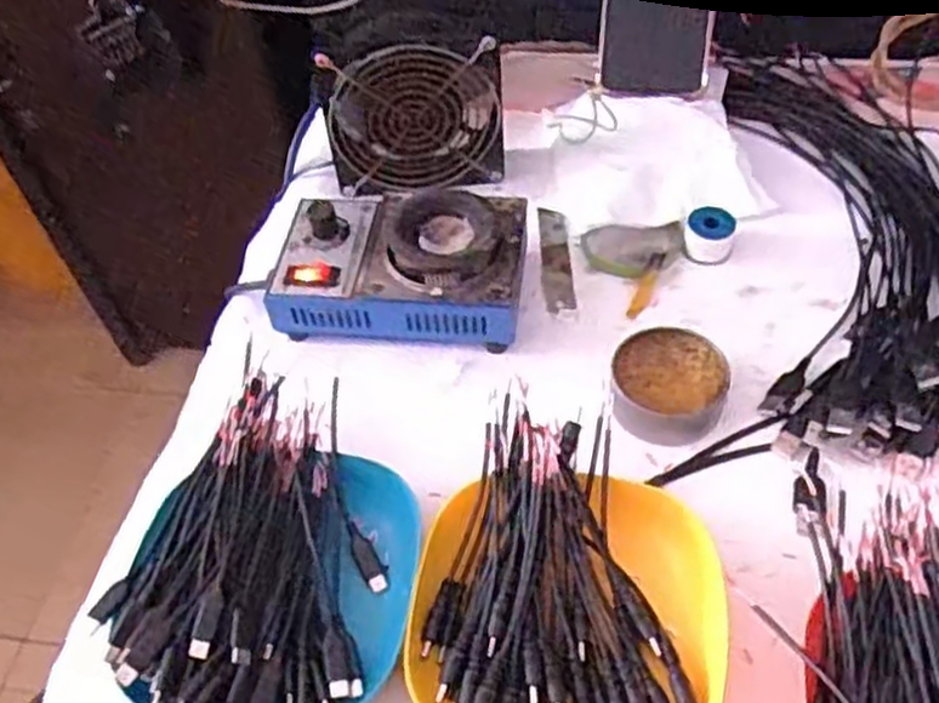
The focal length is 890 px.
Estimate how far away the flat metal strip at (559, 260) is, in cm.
58.6
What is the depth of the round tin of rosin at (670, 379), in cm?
49.7
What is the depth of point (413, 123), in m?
0.581
